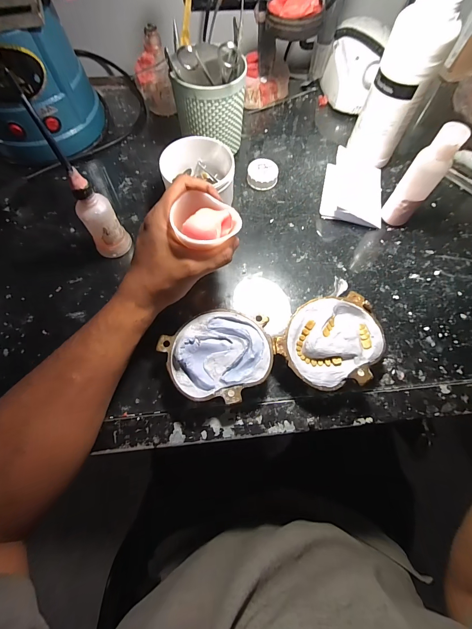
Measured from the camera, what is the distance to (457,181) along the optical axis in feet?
1.41

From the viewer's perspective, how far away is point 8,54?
0.32 m

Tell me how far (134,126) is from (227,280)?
1.063ft

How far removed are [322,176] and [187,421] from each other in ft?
1.28

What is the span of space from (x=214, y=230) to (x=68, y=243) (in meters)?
0.23

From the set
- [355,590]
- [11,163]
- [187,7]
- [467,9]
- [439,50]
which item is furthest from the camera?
[467,9]

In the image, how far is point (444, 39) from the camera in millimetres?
298

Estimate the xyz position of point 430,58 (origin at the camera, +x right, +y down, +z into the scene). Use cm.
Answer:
(20.9, -27.5, 30.8)

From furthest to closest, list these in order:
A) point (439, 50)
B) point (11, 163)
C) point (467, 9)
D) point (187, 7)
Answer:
1. point (467, 9)
2. point (11, 163)
3. point (187, 7)
4. point (439, 50)

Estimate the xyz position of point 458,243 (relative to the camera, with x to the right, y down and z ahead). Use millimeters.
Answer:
(301, -95, 389)

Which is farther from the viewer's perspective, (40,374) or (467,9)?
(467,9)

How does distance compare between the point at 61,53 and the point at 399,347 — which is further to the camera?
the point at 61,53

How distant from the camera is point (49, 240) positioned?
372mm

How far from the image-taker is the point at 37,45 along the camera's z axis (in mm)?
329

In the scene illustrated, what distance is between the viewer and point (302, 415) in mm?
300

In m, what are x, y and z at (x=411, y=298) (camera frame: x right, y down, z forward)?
(0.216, -0.019, 0.353)

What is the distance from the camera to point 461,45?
0.51 meters

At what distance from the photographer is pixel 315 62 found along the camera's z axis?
47.3 cm

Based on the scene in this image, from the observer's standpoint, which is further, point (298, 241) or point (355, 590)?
point (298, 241)

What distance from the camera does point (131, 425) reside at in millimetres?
292

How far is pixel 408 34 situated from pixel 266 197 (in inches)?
8.71

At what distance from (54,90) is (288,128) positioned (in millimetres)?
338

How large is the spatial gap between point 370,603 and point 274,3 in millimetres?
623
